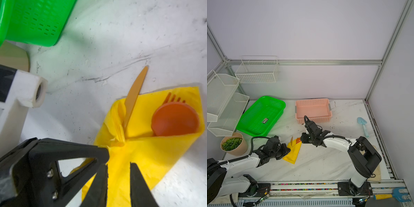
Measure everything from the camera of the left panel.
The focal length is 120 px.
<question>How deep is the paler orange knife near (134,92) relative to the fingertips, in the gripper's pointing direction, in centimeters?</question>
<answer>8.2</answer>
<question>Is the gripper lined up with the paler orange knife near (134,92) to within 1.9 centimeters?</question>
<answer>Nope</answer>
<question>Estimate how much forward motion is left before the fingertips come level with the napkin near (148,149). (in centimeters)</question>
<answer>3.3</answer>
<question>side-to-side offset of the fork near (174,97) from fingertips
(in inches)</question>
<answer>right: 2.5</answer>
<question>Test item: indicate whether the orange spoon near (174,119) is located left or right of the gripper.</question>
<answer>right</answer>
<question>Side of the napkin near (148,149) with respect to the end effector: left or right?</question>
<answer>right</answer>
